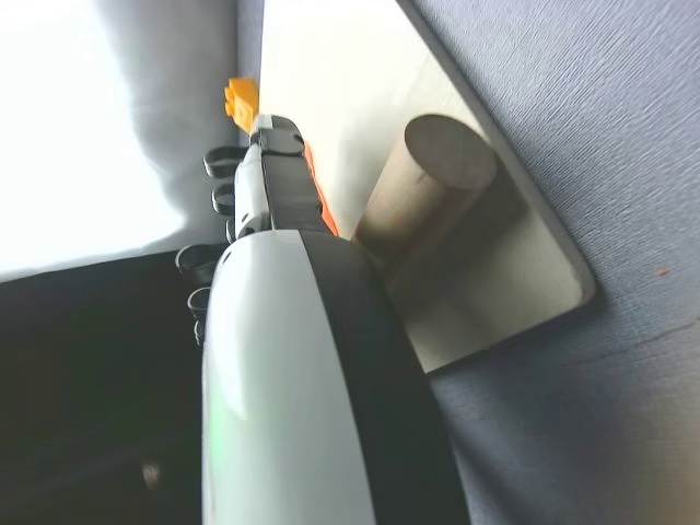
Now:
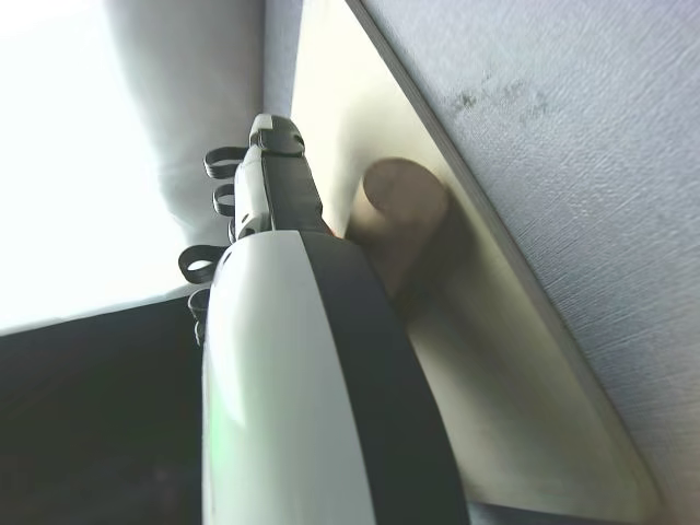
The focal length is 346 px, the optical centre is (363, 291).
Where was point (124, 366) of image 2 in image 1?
[102, 327]
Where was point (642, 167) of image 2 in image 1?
out of view
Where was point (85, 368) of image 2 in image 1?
[62, 327]
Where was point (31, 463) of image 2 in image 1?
[9, 426]
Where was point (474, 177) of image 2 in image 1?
[424, 27]
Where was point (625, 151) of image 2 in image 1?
out of view
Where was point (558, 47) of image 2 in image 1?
out of view
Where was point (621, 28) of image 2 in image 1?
out of view
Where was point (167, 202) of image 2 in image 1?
[142, 145]
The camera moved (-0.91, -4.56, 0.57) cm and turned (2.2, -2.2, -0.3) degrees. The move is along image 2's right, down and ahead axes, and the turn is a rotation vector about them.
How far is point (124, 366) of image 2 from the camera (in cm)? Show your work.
In image 1: (102, 327)
Lens distortion: too large to triangulate
Estimated depth: about 54.9 cm
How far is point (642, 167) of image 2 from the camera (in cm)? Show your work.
In image 1: out of view, so can't triangulate
Estimated depth: about 6.5 cm
